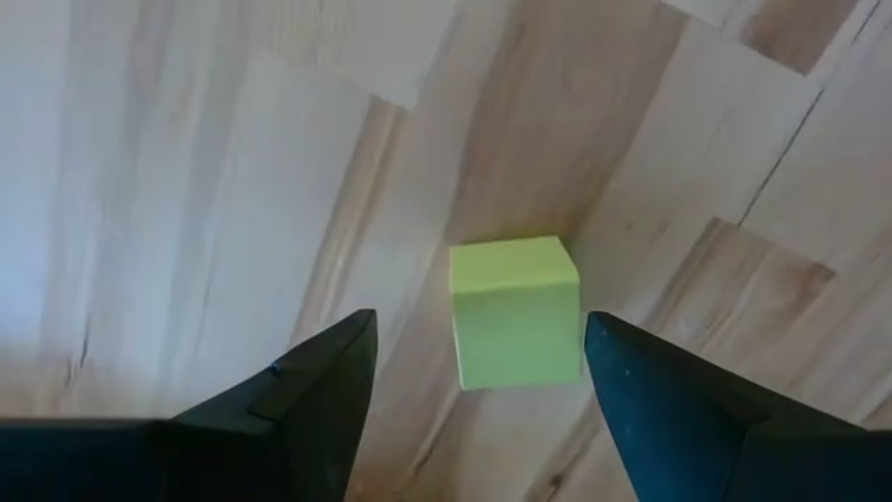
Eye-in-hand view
- How much do I need to move up or down, in my own frame, to center the gripper on the light green cube in m?
= 0.013 up
- lateral offset of the light green cube from the gripper fingers in m?
= 0.006 to the right
- Estimate how far from the lens the light green cube is. Measure in m.
= 0.109
